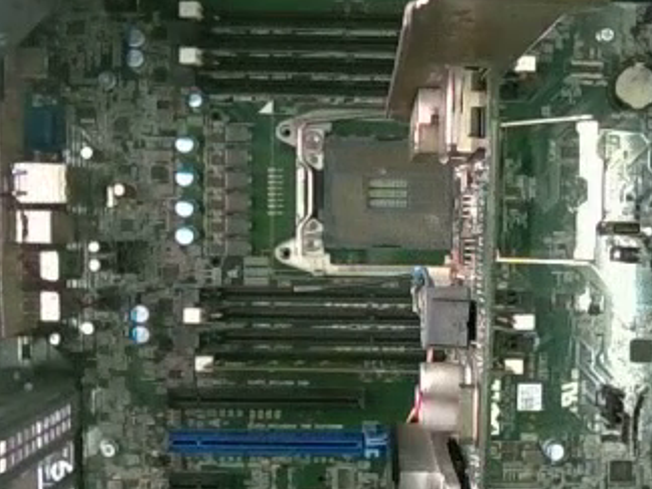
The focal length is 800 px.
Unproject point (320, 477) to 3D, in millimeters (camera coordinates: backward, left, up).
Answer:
(-373, 2, -111)

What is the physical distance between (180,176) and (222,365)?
0.088 meters

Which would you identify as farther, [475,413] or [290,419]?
[290,419]

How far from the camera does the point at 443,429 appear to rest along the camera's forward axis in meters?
0.148

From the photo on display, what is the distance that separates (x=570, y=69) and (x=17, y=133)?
25.0cm

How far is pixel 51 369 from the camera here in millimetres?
370

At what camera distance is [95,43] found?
0.378 metres

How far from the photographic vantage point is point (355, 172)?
369 millimetres

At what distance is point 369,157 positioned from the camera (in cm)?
36.9

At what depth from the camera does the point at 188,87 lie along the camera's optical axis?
0.375 metres

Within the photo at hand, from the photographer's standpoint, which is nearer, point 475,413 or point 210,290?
point 475,413

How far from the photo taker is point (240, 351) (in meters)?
0.372

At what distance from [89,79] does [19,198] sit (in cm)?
6.7

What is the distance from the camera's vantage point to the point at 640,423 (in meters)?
0.363

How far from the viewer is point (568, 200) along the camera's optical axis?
365 millimetres

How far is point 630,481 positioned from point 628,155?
15.6 centimetres

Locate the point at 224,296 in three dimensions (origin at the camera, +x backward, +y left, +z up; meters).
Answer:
(-0.372, 0.046, -0.025)

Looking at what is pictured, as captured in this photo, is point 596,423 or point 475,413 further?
point 596,423

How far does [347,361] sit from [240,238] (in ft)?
0.248

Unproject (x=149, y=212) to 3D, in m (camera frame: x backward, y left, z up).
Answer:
(-0.377, 0.081, 0.014)

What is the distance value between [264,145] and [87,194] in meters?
0.085
